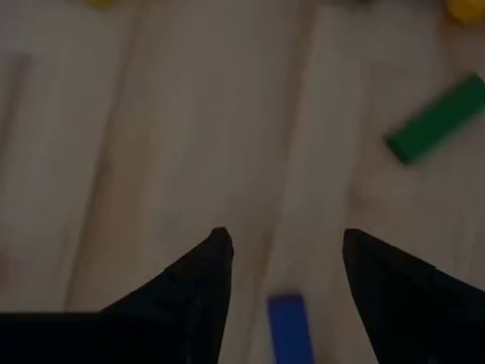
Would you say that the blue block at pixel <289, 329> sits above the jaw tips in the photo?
no

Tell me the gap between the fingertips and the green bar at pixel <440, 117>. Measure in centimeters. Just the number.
17.2

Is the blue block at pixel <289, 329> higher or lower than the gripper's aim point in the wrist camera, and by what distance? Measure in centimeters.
down: 10.5

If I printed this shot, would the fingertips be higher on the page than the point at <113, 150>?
no

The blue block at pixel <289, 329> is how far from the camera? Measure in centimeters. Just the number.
21.2

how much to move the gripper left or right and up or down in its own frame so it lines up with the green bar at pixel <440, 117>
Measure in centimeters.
right: 11.2, up: 2.3

